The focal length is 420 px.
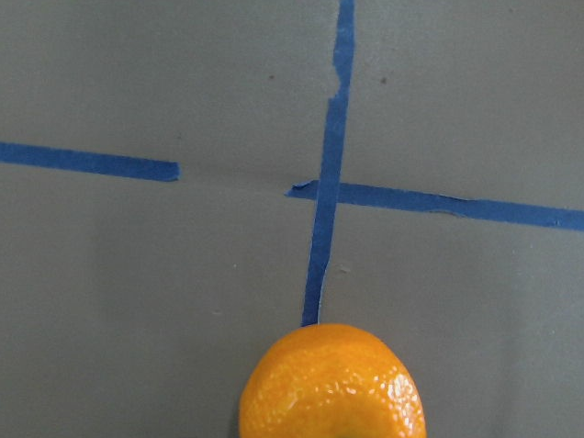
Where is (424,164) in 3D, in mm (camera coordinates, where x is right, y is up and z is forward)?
(64, 26, 205)

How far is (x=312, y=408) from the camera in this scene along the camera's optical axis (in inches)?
5.74

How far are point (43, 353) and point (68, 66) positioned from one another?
13.6 centimetres

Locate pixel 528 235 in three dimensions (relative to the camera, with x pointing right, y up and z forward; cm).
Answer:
(11.5, -0.8, 20.6)

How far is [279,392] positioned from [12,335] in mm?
135

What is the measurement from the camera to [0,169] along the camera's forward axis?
0.200 metres

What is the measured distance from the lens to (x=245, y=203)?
0.665 feet

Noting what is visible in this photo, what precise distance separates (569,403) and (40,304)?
256 millimetres

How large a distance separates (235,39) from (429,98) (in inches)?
3.88

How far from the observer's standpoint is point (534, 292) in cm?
20.5

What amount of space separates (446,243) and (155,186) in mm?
142

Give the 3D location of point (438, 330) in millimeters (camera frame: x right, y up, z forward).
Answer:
(70, -53, 203)

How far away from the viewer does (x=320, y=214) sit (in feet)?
0.667

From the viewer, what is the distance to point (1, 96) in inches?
7.92

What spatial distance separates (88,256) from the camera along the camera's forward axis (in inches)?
7.87

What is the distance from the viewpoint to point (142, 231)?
0.201 m

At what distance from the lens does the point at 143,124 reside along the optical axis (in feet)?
0.664

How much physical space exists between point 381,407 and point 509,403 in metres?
0.094
